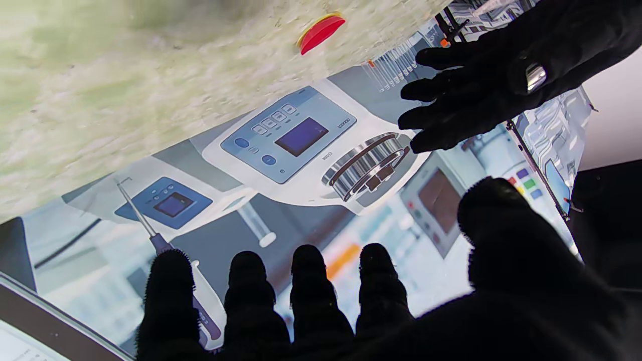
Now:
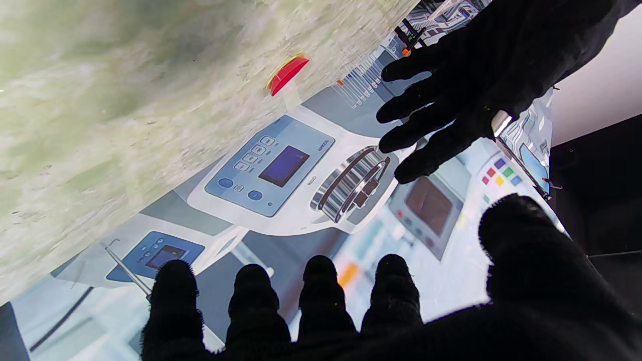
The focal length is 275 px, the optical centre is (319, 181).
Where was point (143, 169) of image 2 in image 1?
[163, 103]
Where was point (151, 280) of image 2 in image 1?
[156, 222]
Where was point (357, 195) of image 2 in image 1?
[370, 178]
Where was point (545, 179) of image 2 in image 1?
[567, 200]
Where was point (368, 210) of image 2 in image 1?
[379, 195]
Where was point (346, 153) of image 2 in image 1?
[366, 135]
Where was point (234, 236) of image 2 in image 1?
[242, 196]
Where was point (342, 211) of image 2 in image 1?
[352, 191]
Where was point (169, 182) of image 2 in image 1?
[187, 129]
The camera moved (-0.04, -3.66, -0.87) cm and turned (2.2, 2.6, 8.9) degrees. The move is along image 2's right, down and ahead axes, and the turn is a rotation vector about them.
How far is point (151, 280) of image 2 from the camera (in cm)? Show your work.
Match in image 1: (156, 222)
Lens distortion: small
Corrected for the turn = (156, 222) rotated by (-2.2, -2.6, -8.9) degrees = (147, 261)
Shift in y = 261 - 280 = -19 px
Pixels from centre = 261 - 181 = 80 px
Depth = (focal length · move down - pixels from centre · move ahead) / shift = (275 · (-3.66) - 80 · (-0.87)) / (-19) = (-1006.5 - (-69.6)) / (-19) = -936.9 / (-19) = 49.3 cm
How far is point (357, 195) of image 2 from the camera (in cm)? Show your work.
Match in image 1: (370, 178)
Lens distortion: small
Corrected for the turn = (370, 178) rotated by (-2.2, -2.6, -8.9) degrees = (357, 182)
Shift in y = 182 - 195 = -13 px
Pixels from centre = 182 - 181 = 1 px
Depth = (focal length · move down - pixels from centre · move ahead) / shift = (275 · (-3.66) - 1 · (-0.87)) / (-13) = (-1006.5 - (-0.87)) / (-13) = -1005.63 / (-13) = 77.4 cm
